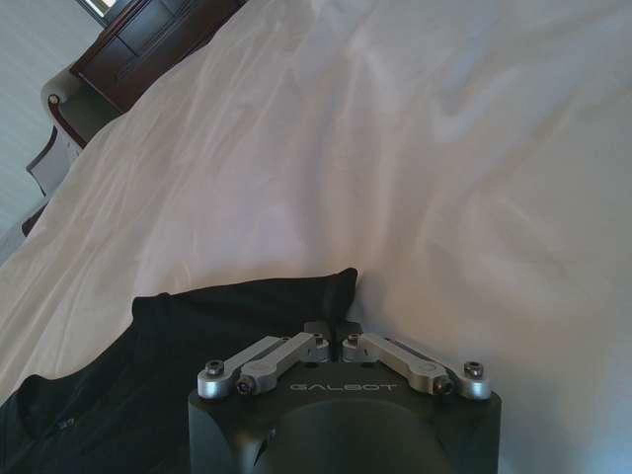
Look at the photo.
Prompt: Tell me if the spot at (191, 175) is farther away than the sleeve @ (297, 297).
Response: Yes

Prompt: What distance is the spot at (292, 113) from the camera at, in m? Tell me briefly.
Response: The camera sees the spot at (292, 113) at a depth of 0.388 m.

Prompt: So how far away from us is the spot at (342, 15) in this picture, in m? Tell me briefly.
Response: The spot at (342, 15) sits 0.464 m from the camera.

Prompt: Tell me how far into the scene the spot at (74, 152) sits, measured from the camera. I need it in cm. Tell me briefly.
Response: Along the camera's viewing axis, the spot at (74, 152) is 263.2 cm out.

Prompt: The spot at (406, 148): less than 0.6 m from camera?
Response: Yes

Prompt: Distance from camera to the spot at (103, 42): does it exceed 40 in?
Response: Yes

